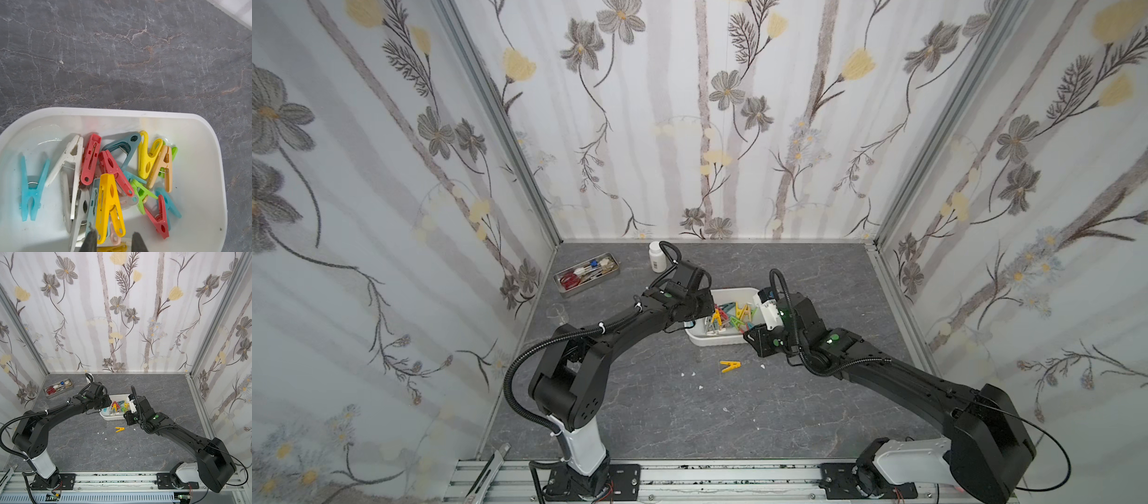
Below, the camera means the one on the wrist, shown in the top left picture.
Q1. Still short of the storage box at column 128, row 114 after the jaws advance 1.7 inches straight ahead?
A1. Yes.

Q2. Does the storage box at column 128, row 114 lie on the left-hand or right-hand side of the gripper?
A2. Going by the photo, right.

